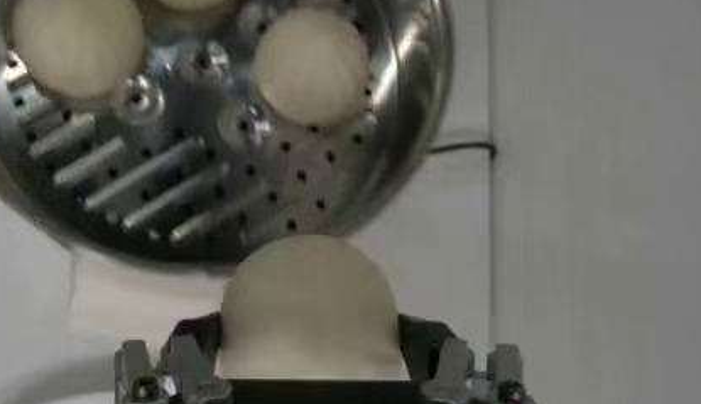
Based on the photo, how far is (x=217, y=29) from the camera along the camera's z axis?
37.0cm

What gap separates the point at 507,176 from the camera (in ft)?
1.849

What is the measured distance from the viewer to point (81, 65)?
0.983 ft

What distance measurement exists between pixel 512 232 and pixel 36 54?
1.404 feet

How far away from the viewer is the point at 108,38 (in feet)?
0.994

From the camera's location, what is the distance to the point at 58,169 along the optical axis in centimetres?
32.2

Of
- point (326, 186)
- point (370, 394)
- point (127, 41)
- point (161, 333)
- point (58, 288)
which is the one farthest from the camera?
point (58, 288)

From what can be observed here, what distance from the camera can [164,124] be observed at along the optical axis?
348 mm

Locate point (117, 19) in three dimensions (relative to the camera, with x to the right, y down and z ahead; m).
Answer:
(-0.136, -0.107, 0.307)

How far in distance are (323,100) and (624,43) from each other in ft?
0.802

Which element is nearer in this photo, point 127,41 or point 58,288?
point 127,41

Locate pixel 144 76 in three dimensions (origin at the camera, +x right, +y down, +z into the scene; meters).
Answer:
(-0.136, -0.082, 0.350)

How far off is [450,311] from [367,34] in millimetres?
280

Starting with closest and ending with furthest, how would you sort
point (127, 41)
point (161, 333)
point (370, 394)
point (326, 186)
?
point (370, 394), point (161, 333), point (127, 41), point (326, 186)

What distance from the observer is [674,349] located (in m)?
0.365

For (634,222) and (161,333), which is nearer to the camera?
(161,333)

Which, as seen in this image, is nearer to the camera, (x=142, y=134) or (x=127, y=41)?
(x=127, y=41)

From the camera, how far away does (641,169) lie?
40.8cm

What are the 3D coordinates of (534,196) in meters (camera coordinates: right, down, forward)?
(0.162, -0.005, 0.518)

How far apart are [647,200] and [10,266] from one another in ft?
1.596

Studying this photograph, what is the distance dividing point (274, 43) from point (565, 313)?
309 mm

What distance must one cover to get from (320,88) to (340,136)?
1.78 inches

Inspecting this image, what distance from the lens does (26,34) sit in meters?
0.290
